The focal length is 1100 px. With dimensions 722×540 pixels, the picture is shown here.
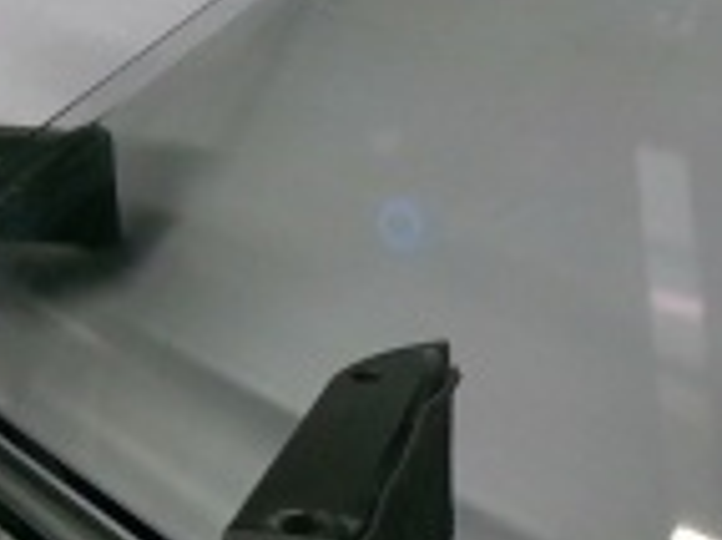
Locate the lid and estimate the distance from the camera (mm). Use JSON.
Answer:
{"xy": [663, 199], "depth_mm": 159}

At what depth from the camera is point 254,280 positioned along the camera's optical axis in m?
0.213

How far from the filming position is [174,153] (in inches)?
10.06

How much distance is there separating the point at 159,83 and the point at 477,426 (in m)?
0.150

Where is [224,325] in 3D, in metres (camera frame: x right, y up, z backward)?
(-0.024, -0.010, -0.211)

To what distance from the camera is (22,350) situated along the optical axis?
24.8 cm

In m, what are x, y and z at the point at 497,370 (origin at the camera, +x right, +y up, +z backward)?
(0.021, -0.015, -0.163)

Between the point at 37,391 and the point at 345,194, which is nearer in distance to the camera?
the point at 345,194

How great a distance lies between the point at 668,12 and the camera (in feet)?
0.591

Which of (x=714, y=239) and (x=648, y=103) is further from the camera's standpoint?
(x=648, y=103)

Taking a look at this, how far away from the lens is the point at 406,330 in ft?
0.590

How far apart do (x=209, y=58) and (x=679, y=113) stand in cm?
13.4

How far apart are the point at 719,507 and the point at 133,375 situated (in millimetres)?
125

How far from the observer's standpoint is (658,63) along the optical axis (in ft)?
0.576

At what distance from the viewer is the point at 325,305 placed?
0.196m

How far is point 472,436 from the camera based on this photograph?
0.159 metres

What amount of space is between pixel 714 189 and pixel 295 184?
0.092 meters

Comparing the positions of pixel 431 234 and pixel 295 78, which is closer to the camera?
pixel 431 234
